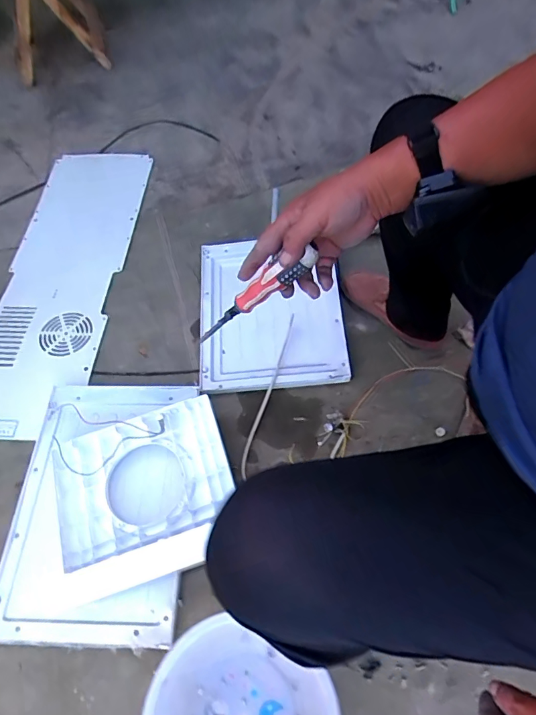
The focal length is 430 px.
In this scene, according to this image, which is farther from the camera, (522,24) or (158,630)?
(522,24)

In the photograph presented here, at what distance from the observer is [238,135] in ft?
3.87

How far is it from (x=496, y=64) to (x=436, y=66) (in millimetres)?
259

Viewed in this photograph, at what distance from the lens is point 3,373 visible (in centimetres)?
92.2

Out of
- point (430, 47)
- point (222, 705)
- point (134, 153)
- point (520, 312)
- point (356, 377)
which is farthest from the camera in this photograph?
point (430, 47)

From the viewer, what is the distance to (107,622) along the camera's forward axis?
674 mm

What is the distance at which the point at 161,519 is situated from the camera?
2.389 ft

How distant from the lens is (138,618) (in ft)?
2.23

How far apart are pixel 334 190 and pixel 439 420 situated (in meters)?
0.54

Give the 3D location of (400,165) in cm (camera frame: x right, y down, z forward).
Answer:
(12.5, -18.1, 41.0)

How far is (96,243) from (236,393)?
2.838ft

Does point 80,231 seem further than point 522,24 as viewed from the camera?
No

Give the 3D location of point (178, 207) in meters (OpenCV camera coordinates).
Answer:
(-0.223, -0.374, 1.085)

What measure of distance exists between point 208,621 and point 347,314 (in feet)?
1.99

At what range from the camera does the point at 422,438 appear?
2.600 feet

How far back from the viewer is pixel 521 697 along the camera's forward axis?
1.257 ft

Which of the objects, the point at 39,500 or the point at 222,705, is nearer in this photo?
the point at 222,705

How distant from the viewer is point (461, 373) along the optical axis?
2.675 ft

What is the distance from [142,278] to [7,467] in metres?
0.48

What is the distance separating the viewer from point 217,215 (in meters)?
1.08

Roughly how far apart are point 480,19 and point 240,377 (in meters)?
1.46

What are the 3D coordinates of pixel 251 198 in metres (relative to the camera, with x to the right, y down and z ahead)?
(-0.042, -0.402, 1.102)

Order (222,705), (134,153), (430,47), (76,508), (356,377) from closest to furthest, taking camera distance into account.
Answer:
(222,705), (76,508), (356,377), (134,153), (430,47)
